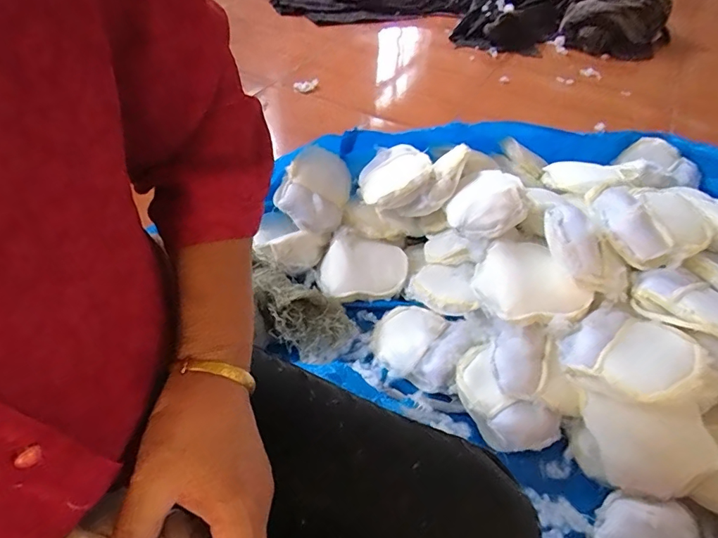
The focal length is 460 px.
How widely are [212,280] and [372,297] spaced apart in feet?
2.07

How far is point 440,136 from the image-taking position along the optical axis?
1.03m

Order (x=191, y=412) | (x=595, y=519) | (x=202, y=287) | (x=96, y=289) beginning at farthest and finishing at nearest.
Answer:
(x=595, y=519) > (x=202, y=287) > (x=191, y=412) > (x=96, y=289)

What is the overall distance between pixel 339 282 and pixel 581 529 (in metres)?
0.56

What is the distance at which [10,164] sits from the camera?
167 mm

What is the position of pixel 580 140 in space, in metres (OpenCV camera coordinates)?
(0.514, -0.299, 1.063)

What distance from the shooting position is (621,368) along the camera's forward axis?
24.76 inches

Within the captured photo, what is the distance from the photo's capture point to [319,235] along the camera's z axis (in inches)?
37.81

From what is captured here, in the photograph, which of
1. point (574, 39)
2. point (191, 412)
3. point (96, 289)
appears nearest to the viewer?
point (96, 289)

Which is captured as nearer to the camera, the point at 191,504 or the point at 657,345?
the point at 191,504

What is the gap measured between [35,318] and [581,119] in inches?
71.08

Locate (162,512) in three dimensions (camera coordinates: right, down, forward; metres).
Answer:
(-0.100, 0.124, 0.235)

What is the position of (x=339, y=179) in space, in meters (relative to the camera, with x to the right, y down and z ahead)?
(-0.041, -0.188, 0.966)

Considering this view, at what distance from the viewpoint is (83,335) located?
0.709 ft

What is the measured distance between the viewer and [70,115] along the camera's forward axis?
0.19 meters

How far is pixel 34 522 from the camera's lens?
200 mm

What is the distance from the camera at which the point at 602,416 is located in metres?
0.68

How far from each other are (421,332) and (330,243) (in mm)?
269

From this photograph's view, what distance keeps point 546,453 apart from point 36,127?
747 mm

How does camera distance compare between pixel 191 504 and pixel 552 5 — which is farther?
pixel 552 5

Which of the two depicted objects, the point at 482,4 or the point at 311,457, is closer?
the point at 311,457

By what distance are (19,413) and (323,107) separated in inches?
59.73

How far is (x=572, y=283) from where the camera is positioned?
0.68 metres
